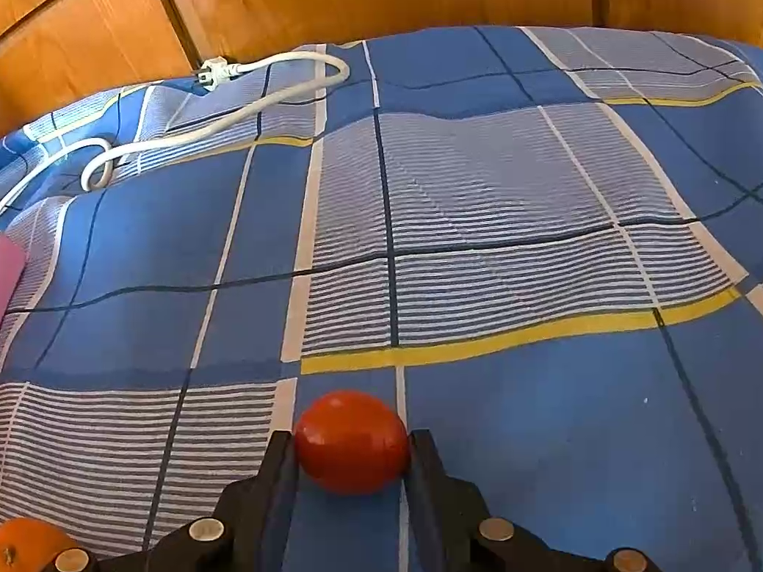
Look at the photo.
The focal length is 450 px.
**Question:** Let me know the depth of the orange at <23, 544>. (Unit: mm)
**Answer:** 100

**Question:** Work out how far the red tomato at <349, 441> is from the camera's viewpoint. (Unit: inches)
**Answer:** 4.2

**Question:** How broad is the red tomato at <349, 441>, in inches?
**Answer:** 1.1

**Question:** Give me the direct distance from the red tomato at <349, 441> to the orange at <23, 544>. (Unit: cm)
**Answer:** 10.9

